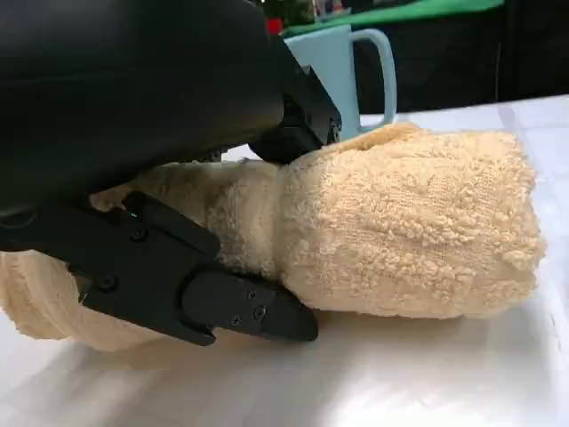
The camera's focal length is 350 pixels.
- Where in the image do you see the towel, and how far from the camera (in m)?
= (418, 231), 0.096 m
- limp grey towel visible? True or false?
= false
